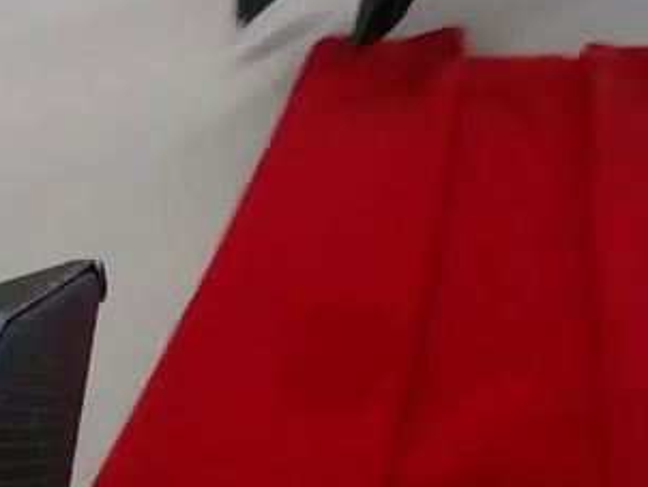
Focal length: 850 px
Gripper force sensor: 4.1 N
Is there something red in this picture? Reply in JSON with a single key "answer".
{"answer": "yes"}

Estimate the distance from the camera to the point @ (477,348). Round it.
10 in.

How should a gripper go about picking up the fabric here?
Pinch it gently at an edge or fold and lift slowly so it doesn't slip or bunch up.

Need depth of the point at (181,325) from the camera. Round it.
10 in.

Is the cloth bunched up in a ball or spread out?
It is spread out, with a few long creases or folds running along it.

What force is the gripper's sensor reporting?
4.1 N

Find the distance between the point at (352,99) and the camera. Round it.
14 in.

